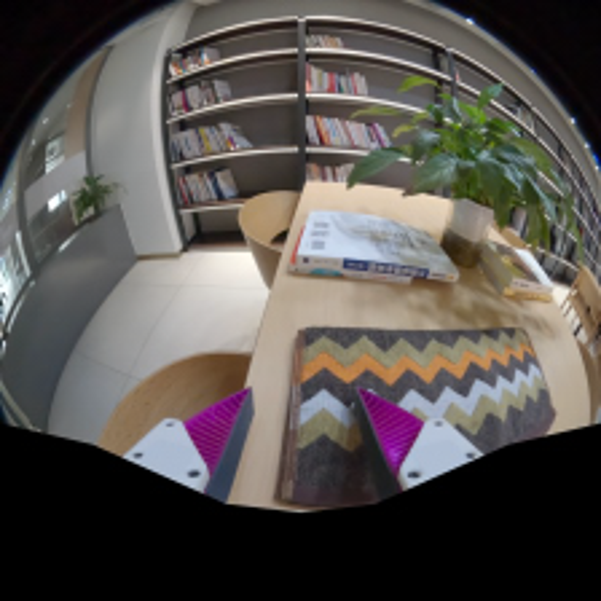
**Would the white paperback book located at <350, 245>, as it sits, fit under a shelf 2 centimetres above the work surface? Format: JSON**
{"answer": false}

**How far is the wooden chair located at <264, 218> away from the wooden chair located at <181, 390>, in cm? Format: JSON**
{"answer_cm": 60.9}

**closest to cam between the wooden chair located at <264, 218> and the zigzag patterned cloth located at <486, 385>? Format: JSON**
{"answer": "zigzag patterned cloth"}

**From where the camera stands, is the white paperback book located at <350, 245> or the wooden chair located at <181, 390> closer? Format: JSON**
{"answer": "wooden chair"}

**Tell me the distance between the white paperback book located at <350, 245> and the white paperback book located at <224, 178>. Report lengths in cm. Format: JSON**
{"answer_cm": 166.1}

